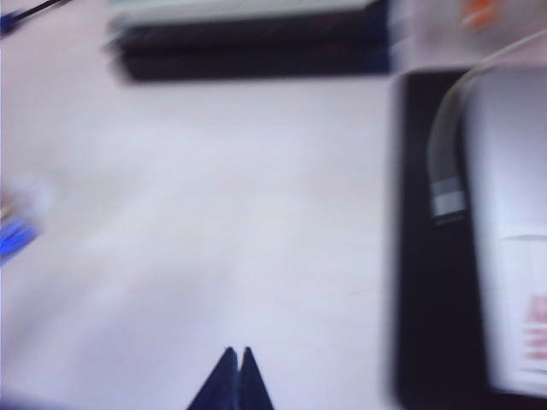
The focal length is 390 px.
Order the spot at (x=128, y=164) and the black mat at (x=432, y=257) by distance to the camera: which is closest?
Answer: black mat at (x=432, y=257)
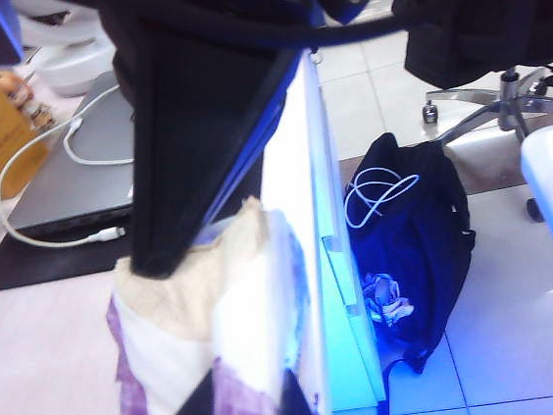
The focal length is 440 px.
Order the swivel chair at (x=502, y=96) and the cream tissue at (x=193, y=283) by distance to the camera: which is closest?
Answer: cream tissue
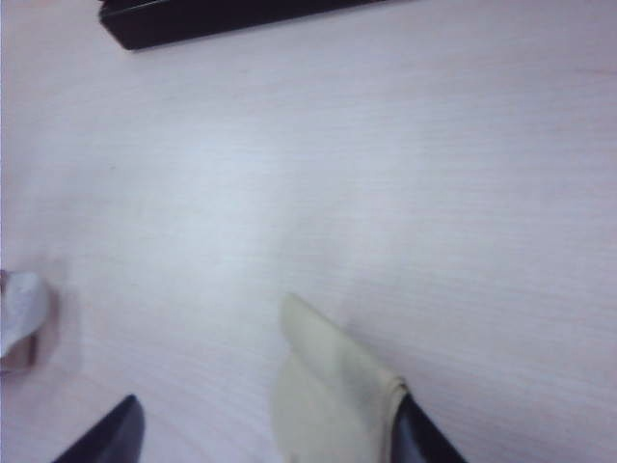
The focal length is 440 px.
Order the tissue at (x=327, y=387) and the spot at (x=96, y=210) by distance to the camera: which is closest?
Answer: tissue at (x=327, y=387)
